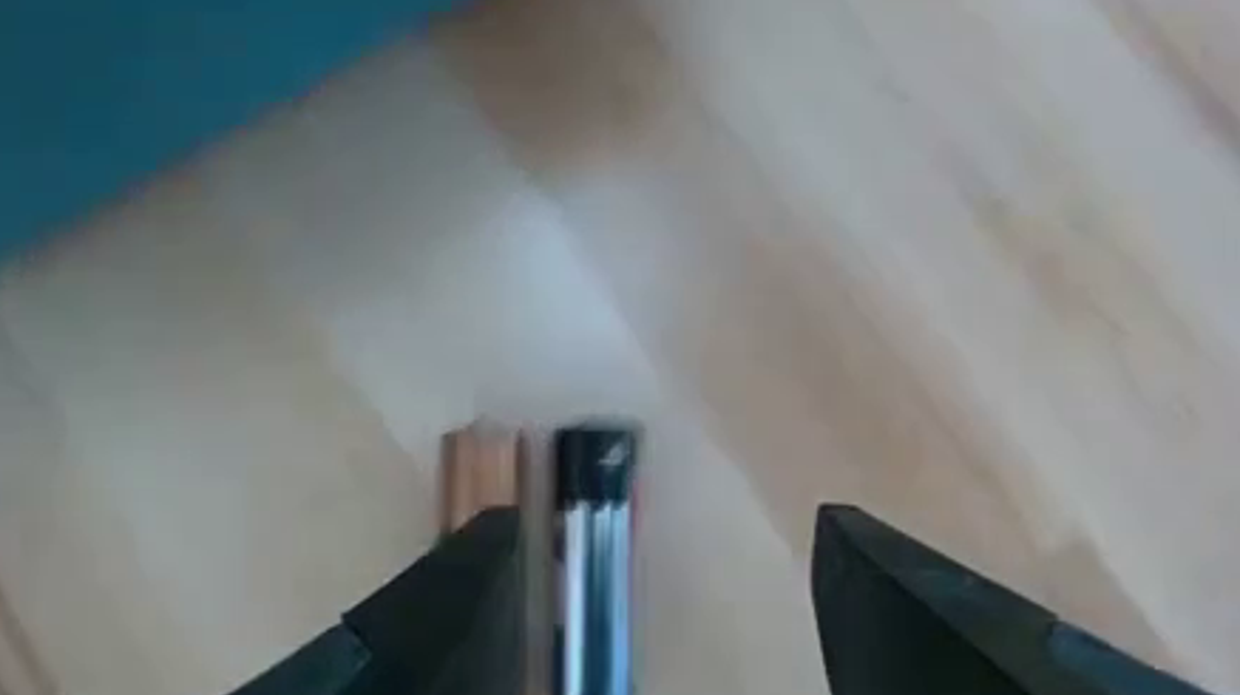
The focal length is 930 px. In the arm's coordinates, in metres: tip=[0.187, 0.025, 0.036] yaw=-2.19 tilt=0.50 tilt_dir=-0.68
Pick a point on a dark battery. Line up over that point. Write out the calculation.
Dark battery: pixel (594, 588)
Going straight down, the gripper lands at: (628, 544)
Error right in the picture ≈ -0.005 m
Error up in the picture ≈ -0.006 m
Picture right, in the arm's axes = (cos(yaw), sin(yaw)) = (cos(-2.19), sin(-2.19)) = (-0.580, -0.814)
Picture up, in the arm's axes = (-sin(yaw), cos(yaw)) = (0.814, -0.580)
Move = error right * picture right + error up * picture up = -0.005 * (-0.580, -0.814) + (-0.006) * (0.814, -0.580) = (-0.002, 0.008) m
Goal = tip + move = (0.187, 0.025) + (-0.002, 0.008) = (0.185, 0.033) m
Length of the move = sqrt((-0.002)^2 + 0.008^2) = 0.008 m
Lined up before moving (within 0.02 m)? 0.008 < 0.02, so yes
